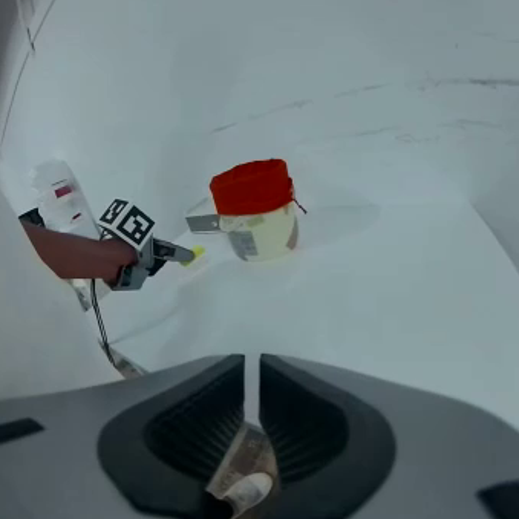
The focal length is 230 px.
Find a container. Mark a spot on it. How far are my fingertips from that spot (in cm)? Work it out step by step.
Where the fingertips would meet: pixel (237, 353), depth ≈ 10.7 cm
Container: pixel (253, 195), depth ≈ 45.9 cm
Ahead = object depth − fingertip depth = 45.9 − 10.7 = 35.2 cm
Right of the fingertips ≈ 1.0 cm
Down from the fingertips ≈ -15.1 cm
Total distance = √(ahead² + right² + down²) = √(35.2² + 1.0² + (-15.1)²) = 38.3 cm
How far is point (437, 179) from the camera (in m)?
0.505
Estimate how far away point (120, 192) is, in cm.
112.2
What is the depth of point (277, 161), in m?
0.538
